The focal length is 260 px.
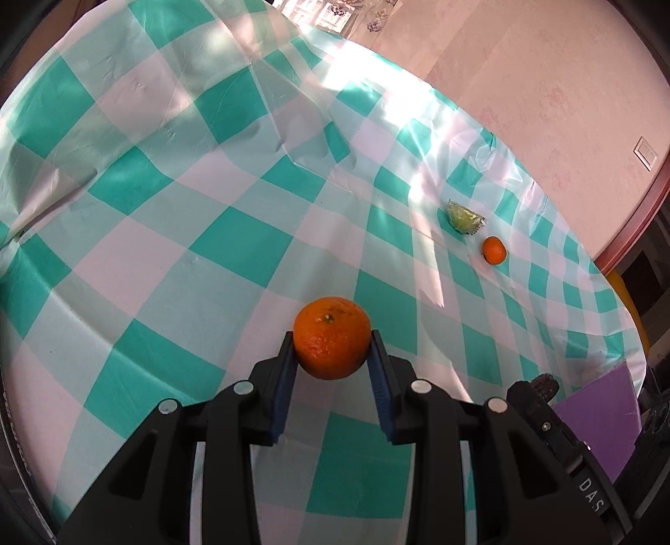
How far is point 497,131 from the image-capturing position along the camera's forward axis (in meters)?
0.68

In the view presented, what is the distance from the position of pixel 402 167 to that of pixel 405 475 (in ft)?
1.23

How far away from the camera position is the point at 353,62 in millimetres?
300

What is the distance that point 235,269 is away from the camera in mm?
149

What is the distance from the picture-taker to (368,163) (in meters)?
0.34

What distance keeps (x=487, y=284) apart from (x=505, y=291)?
0.06 metres

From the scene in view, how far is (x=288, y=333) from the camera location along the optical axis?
112 mm

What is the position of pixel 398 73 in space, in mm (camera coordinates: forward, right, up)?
(306, 102, 318)

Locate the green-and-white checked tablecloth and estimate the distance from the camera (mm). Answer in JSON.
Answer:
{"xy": [167, 234], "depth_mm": 139}

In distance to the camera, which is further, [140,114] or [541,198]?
[541,198]

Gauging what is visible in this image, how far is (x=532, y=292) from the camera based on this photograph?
0.37m

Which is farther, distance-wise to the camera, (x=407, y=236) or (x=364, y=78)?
(x=364, y=78)

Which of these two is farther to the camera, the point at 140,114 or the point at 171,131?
the point at 171,131

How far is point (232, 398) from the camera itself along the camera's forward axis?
0.07m

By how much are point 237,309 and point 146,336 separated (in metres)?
0.05

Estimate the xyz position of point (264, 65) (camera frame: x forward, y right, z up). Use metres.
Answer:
(0.169, -0.062, 0.189)

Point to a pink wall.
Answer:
[544,83]

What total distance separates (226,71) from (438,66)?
0.82 metres

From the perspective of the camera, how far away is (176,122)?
0.472 ft
